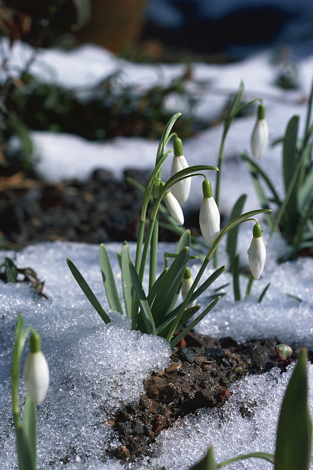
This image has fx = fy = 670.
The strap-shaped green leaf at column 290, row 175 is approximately 1.0cm in width.
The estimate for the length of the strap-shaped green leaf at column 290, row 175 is 9.2cm.
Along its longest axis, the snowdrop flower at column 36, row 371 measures 2.9cm.
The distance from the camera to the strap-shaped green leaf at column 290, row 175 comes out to 49.8cm.
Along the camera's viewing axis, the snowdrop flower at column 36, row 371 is 26.5cm out.
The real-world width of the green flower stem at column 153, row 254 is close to 0.4cm.
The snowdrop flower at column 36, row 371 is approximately 1.0cm in width.
